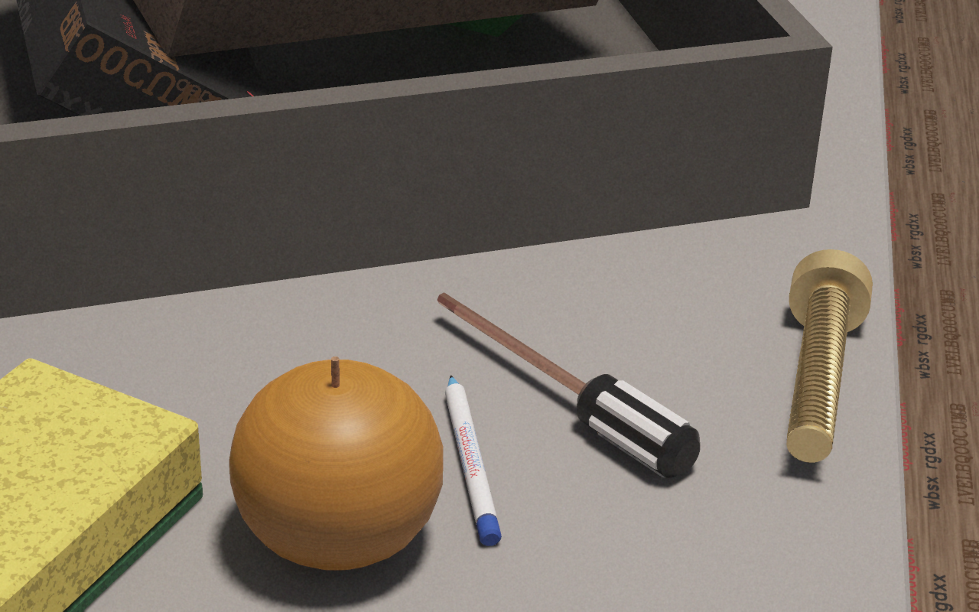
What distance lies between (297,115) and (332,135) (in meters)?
0.017

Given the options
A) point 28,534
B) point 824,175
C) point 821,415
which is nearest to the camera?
point 28,534

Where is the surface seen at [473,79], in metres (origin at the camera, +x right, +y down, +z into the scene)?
(-0.006, -0.086, 0.733)

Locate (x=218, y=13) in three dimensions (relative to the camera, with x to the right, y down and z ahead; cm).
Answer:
(-10.7, -11.6, 76.0)

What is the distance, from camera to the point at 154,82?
76.1 centimetres

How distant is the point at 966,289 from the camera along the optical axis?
7.341ft

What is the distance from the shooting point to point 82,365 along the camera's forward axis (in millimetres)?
701

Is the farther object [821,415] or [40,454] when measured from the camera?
[821,415]

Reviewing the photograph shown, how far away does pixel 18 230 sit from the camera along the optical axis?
2.315 feet

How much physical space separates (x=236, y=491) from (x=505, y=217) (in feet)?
0.691

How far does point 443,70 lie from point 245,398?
0.259m

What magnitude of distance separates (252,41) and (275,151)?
0.084 meters

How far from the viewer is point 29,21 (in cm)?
79.4

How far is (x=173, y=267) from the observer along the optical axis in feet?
2.407

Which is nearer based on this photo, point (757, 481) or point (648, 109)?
point (757, 481)

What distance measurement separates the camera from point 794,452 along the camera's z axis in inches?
25.75

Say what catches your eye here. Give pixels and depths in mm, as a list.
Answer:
- screwdriver (609, 406): 661 mm

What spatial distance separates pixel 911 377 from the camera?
2091mm
